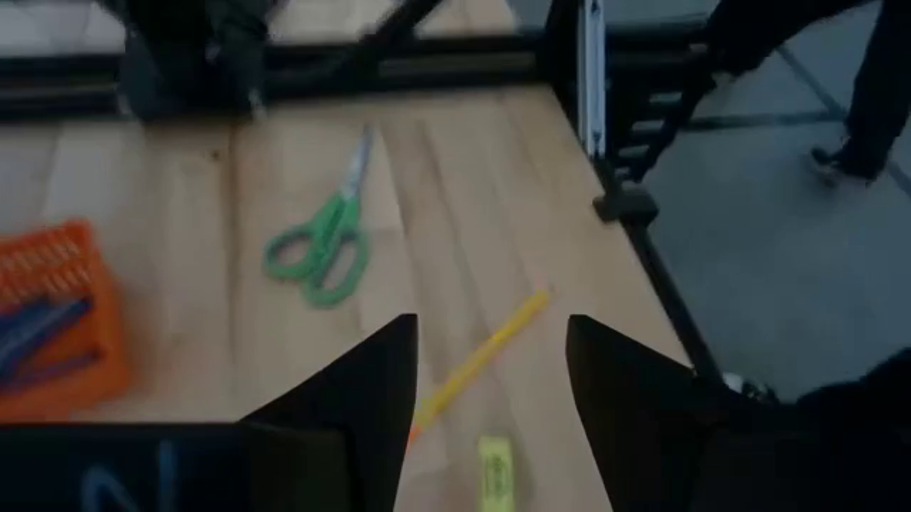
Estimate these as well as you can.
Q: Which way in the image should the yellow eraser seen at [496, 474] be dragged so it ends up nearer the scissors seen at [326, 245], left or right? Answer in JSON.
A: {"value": "left"}
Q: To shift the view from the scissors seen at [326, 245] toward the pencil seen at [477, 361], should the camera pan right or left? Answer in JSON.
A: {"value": "right"}
